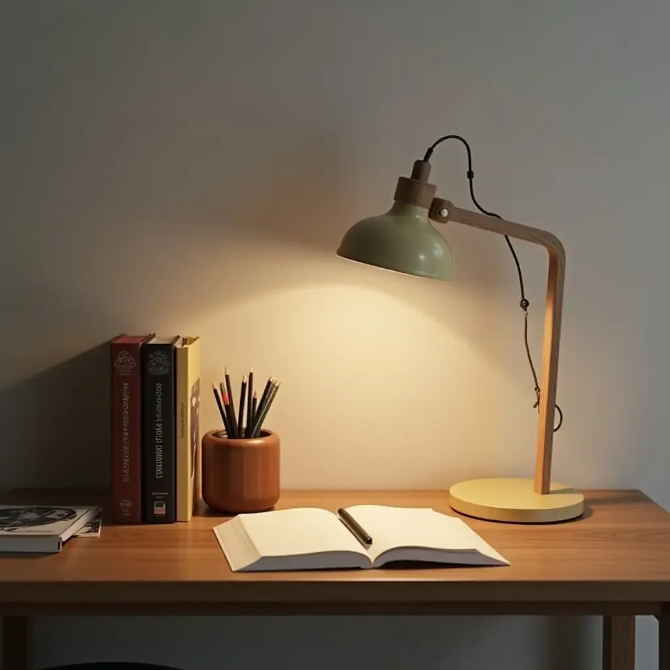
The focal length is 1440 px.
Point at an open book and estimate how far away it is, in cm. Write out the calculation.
Position in the image: (344, 547)
Opposite edges: (218, 538), (507, 563)
Size in the image = √((507 − 218)² + (563 − 538)²) = 290 px
True size ≈ 34.7 cm
Depth = focal length × true size / size in the image = 1440 × 34.7 / 290 = 172.3 cm
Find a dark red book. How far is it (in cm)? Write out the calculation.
Position in the image: (127, 428)
Opposite edges: (126, 522), (127, 335)
Size in the image = √((127 − 126)² + (522 − 335)²) = 187 px
True size ≈ 23.8 cm
Depth = focal length × true size / size in the image = 1440 × 23.8 / 187 = 183.3 cm
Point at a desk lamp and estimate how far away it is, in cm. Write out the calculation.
Position in the image: (436, 260)
Opposite edges: (415, 161), (554, 521)
Size in the image = √((554 − 415)² + (521 − 161)²) = 386 px
True size ≈ 49.5 cm
Depth = focal length × true size / size in the image = 1440 × 49.5 / 386 = 184.7 cm
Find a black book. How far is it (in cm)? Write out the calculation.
Position in the image: (159, 429)
Opposite edges: (159, 337), (159, 522)
Size in the image = 522 − 337 = 185 px
True size ≈ 23.7 cm
Depth = focal length × true size / size in the image = 1440 × 23.7 / 185 = 184.5 cm
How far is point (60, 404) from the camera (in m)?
2.009
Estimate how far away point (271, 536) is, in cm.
173.3
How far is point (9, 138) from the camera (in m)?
1.964
